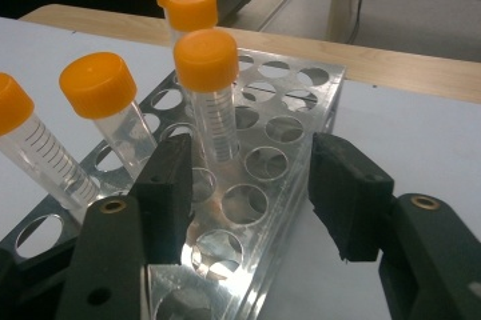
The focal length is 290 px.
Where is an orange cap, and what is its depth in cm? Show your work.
Pixel: (98, 86)
Edges: (69, 99), (127, 71)
Apparent span = √((127 − 69)² + (99 − 71)²) = 64 px
Actual span ≈ 1.9 cm
Depth = focal length × actual span ÷ apparent span = 290 × 1.9 ÷ 64 = 8.6 cm
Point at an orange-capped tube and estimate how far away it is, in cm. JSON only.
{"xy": [206, 60], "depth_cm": 9.3}
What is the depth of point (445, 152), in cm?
21.7
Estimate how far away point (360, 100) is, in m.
0.26
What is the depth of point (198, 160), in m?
0.14
